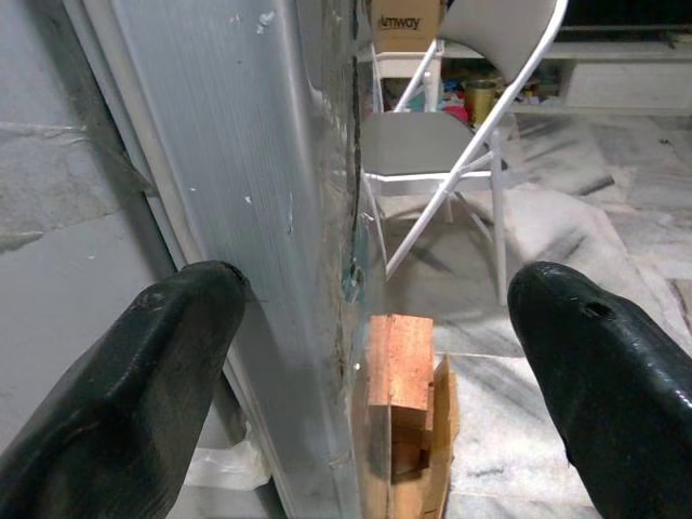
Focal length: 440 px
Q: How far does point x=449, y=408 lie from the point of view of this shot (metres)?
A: about 0.853 m
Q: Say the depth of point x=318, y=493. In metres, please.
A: about 0.159 m
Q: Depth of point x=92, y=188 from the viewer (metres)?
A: about 0.090 m
